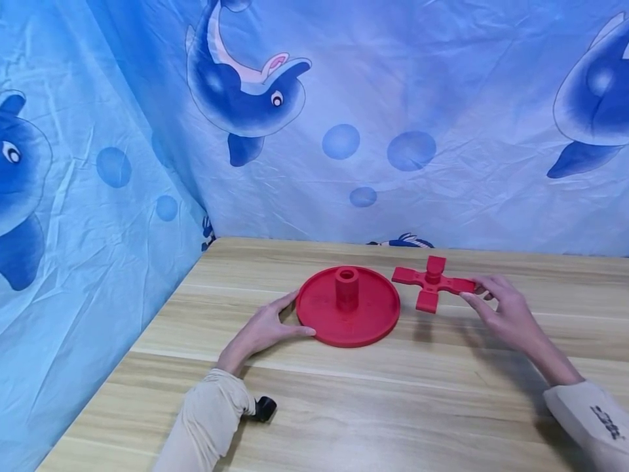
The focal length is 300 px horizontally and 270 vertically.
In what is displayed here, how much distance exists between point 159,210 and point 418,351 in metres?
0.572

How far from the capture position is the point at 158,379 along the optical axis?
1.654 feet

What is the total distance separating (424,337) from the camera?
521 mm

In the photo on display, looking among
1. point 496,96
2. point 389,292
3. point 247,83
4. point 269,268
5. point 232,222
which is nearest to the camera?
point 496,96

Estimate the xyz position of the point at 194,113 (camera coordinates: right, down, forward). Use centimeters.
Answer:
(-23.4, -26.6, 60.5)

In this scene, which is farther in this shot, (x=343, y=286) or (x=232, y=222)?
(x=232, y=222)

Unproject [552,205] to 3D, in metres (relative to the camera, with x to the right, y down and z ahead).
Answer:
(0.472, -0.067, 0.580)

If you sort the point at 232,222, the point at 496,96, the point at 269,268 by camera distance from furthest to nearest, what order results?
the point at 232,222
the point at 269,268
the point at 496,96

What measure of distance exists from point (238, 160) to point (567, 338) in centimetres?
70.8

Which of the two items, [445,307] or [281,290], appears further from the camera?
[281,290]

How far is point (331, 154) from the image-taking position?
598 mm

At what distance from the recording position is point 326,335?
0.545m

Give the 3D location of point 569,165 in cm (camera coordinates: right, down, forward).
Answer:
(45.9, -14.2, 52.5)

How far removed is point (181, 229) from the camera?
2.281 feet

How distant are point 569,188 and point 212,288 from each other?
73.5 centimetres

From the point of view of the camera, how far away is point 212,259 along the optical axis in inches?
29.37

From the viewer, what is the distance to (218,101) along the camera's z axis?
57.3 cm

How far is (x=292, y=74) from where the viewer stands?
0.517 metres

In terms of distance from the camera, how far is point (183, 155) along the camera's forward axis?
69.3cm

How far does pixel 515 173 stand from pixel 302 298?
49.2 cm

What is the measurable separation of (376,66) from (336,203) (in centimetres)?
30.1

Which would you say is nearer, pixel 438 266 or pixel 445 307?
pixel 438 266

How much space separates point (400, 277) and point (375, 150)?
0.906 ft
